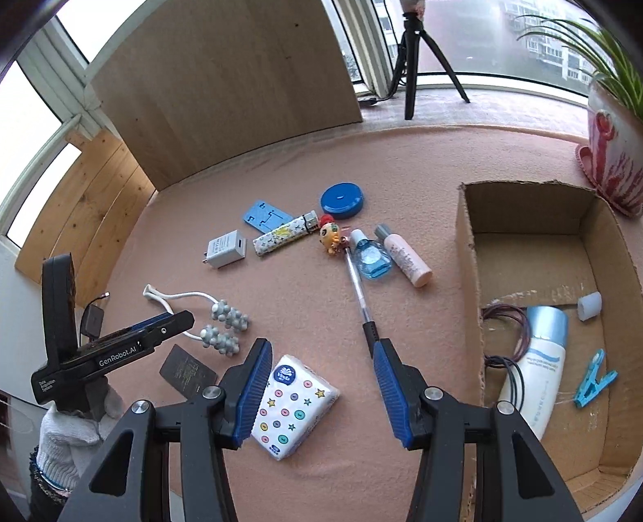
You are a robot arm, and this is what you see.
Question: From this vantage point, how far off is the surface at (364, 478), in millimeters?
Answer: 140 mm

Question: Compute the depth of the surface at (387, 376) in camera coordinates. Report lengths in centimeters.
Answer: 8.9 cm

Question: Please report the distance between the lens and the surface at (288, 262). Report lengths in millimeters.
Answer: 276 mm

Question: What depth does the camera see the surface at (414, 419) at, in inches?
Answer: 2.5 in

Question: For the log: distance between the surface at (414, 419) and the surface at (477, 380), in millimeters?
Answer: 82 mm

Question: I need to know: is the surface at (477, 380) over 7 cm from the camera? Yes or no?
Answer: Yes

